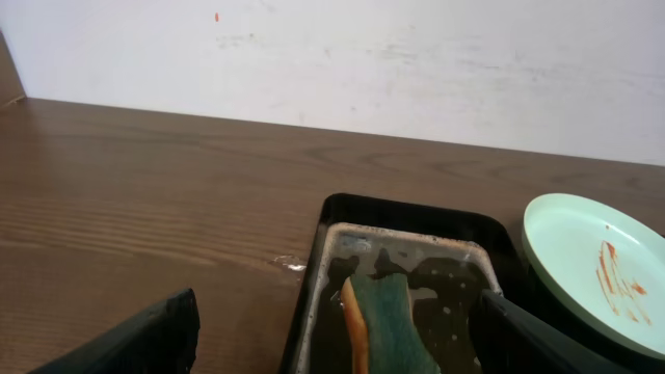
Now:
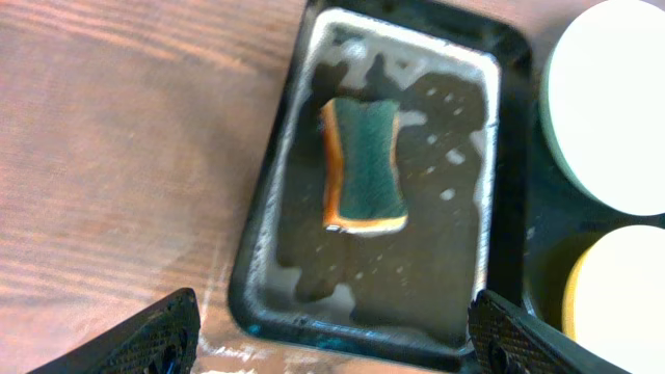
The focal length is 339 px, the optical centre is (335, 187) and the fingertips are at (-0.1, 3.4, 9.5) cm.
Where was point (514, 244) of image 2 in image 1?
out of view
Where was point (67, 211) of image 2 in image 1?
out of view
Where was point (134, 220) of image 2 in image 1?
out of view
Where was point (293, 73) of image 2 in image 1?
[312, 265]
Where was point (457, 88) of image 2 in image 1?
[456, 268]
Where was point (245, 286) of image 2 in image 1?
out of view
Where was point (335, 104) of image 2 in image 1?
[350, 280]
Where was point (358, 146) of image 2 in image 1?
[378, 313]
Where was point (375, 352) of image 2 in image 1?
out of view
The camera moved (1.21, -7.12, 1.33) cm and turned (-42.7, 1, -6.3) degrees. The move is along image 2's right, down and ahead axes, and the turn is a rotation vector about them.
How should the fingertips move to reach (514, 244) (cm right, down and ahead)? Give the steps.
Match in image 1: out of view, so can't triangulate
Estimated depth ≈ 24.6 cm
Right of the camera = (x − centre x) × depth / focal length = (514 − 335) × 24.6 / 339 = 13.0 cm
Down from the camera = (y − centre y) × depth / focal length = (244 − 187) × 24.6 / 339 = 4.1 cm
From the fingertips = (right, down, depth) − fingertips = (13.0, 4.1, 24.6) − (-0.1, 3.4, 9.5) = (13.1, 0.7, 15.1) cm
Between the fingers? no
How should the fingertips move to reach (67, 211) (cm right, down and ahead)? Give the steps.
Match in image 1: out of view, so can't triangulate
Estimated depth ≈ 22.2 cm
Right of the camera ≈ -17.9 cm
Down from the camera ≈ 1.6 cm
From the fingertips = (right, down, depth) − fingertips = (-17.9, 1.6, 22.2) − (-0.1, 3.4, 9.5) = (-17.8, -1.8, 12.7) cm
Between the fingers? no
